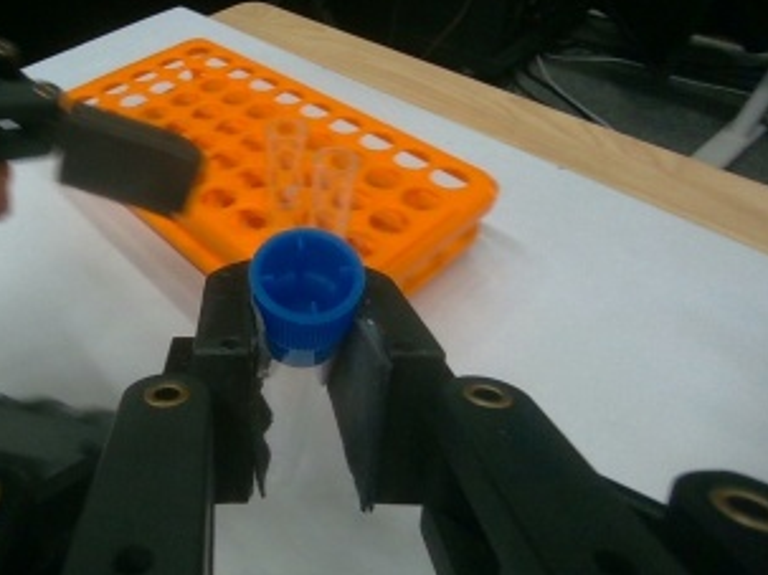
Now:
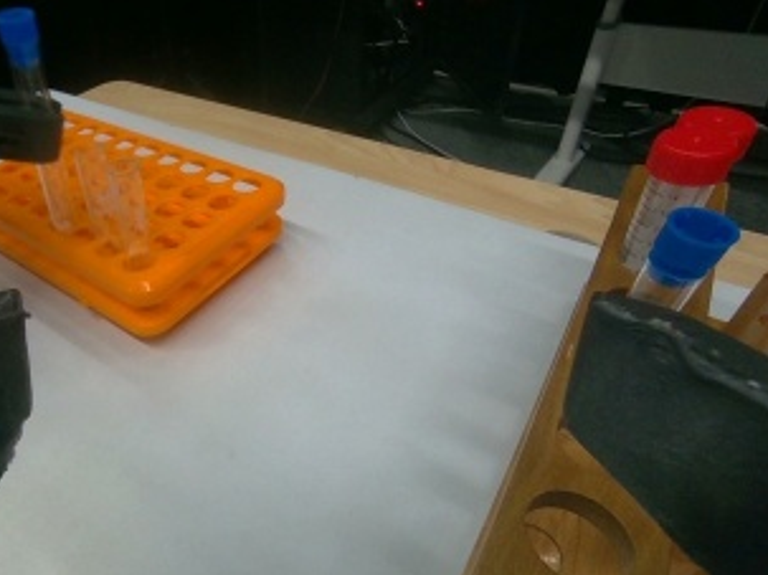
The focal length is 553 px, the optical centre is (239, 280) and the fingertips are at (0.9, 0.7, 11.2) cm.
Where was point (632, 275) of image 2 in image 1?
out of view
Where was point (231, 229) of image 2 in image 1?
[436, 239]
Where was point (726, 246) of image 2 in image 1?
out of view
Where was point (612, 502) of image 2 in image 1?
out of view
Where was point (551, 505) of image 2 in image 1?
out of view
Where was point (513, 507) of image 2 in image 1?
out of view
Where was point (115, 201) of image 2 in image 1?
[312, 197]
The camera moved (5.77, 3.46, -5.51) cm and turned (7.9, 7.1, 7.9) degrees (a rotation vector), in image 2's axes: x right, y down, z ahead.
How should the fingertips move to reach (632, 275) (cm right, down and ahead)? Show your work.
In image 1: out of view, so can't triangulate
Estimated depth ≈ 19.2 cm
Right of the camera ≈ 13.8 cm
Down from the camera ≈ -0.2 cm
Offset = (right, down, depth) - fingertips = (13.8, -0.2, 19.2) - (0.9, 0.7, 11.2) = (12.9, -0.9, 8.0) cm
Is that point where the fingertips would close? no
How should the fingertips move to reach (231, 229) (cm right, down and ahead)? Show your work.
In image 1: (436, 239)
Lens distortion: small
Without the rotation = (436, 239) rotated by (-7.9, -7.1, -7.9) degrees = (359, 294)
Shift in x = 359 - 231 = 128 px
Pixels from centre = 359 - 239 = 120 px
Depth = (focal length * move right - pixels from centre * move ahead) / shift = (553 * 5.77 - 120 * (-5.51)) / 128 = (3190.81 - (-661.2)) / 128 = 3852.01 / 128 = 30.1 cm
Right of the camera = (x - centre x) * depth / focal length = (231 - 239) * 30.1 / 553 = -0.4 cm
Down from the camera = (y - centre y) * depth / focal length = (229 - 280) * 30.1 / 553 = -2.8 cm
Offset = (right, down, depth) - fingertips = (-0.4, -2.8, 30.1) - (0.9, 0.7, 11.2) = (-1.3, -3.5, 18.9) cm
Is that point where the fingertips would close? no
